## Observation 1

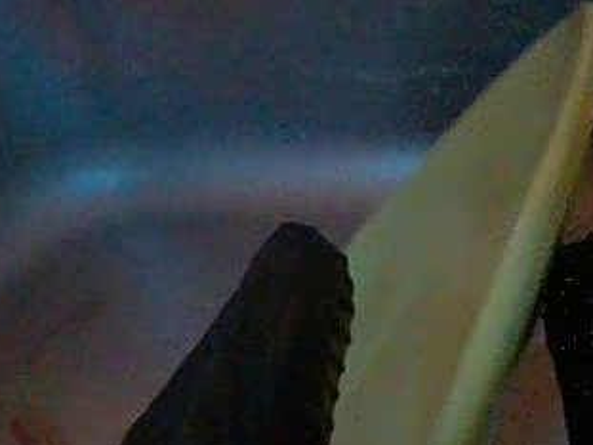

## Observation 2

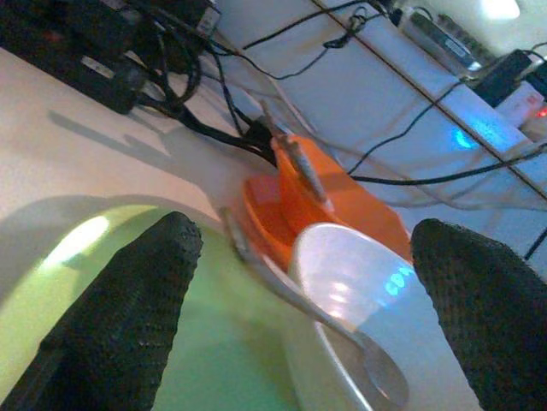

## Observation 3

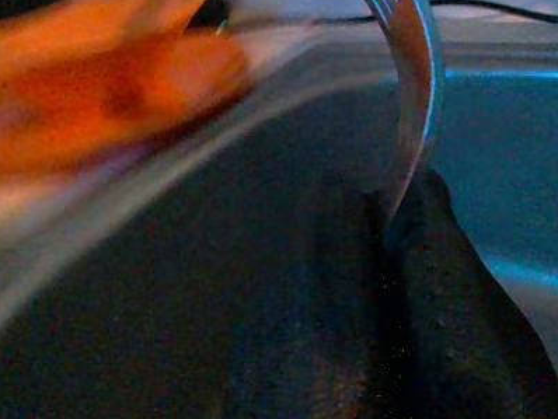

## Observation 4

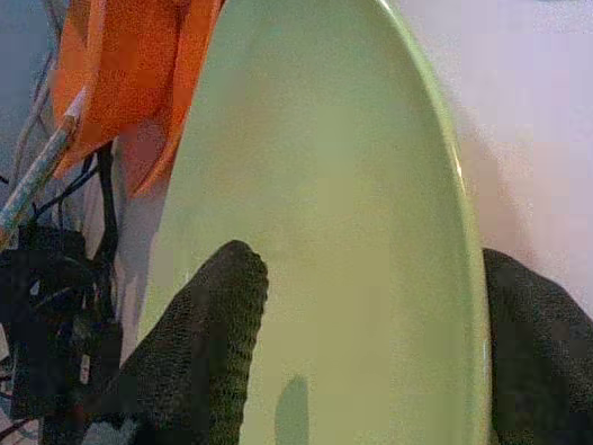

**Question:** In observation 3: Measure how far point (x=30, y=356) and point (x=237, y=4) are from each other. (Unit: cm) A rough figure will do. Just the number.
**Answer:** 39

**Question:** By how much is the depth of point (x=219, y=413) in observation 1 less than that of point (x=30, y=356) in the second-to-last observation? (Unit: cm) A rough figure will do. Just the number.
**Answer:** 19

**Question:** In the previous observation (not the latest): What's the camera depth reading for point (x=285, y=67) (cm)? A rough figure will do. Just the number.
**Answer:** 43

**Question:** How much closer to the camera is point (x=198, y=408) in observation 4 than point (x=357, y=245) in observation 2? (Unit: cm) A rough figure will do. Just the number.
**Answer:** 18

